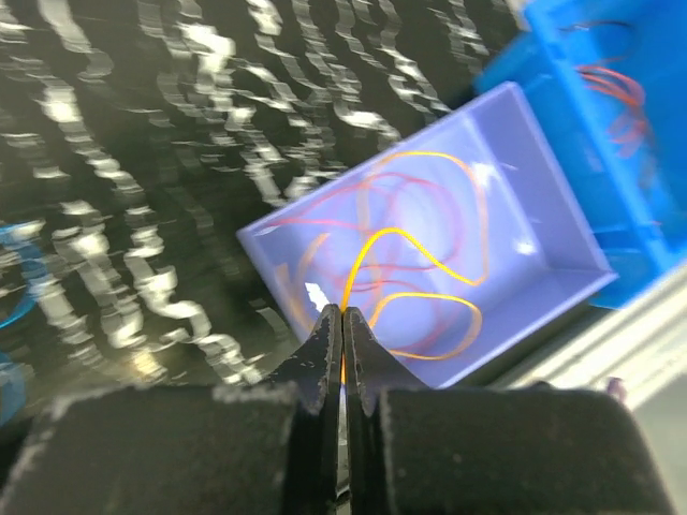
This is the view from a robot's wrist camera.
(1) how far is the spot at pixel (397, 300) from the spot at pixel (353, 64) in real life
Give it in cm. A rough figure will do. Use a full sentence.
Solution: Taking depth into account, the spot at pixel (353, 64) and the spot at pixel (397, 300) are 21 centimetres apart.
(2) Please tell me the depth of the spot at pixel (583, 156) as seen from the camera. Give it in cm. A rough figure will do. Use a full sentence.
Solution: Measured from the camera, the spot at pixel (583, 156) is 29 centimetres away.
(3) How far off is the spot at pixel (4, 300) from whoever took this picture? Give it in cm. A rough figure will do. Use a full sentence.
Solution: The spot at pixel (4, 300) has a depth from the camera of 32 centimetres.
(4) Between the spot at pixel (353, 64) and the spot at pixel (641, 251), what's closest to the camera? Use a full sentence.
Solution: The spot at pixel (353, 64) and the spot at pixel (641, 251) differ in depth, and the closer of them is the spot at pixel (641, 251).
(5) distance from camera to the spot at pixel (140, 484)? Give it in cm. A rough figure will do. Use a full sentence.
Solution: The range from the camera to the spot at pixel (140, 484) is 3 centimetres.
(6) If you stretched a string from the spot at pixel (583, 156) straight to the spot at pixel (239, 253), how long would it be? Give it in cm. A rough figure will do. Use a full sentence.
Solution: The spot at pixel (583, 156) and the spot at pixel (239, 253) sit about 27 centimetres from each other.
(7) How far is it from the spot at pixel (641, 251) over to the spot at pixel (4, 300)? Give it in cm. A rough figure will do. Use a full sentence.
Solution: Measured point to point, the spot at pixel (641, 251) and the spot at pixel (4, 300) are 47 centimetres apart.
